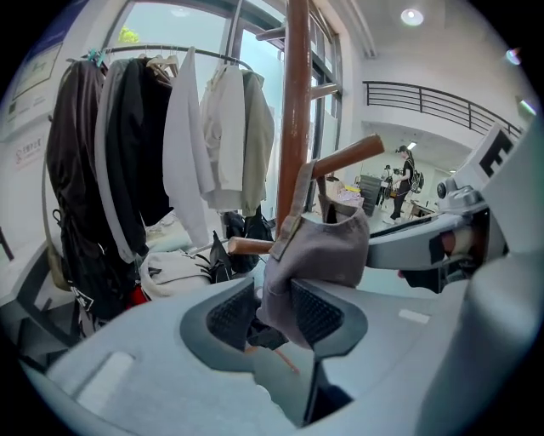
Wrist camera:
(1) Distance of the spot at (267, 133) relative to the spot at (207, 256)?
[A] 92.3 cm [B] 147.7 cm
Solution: [A] 92.3 cm
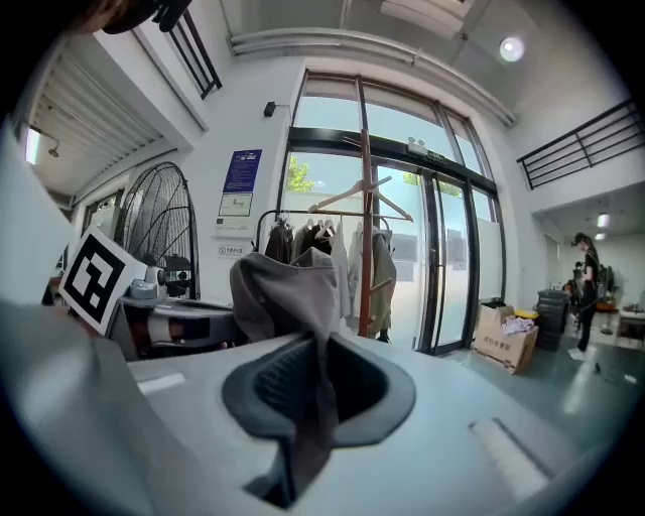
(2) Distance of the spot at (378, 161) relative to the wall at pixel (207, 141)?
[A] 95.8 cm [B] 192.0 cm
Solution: [B] 192.0 cm
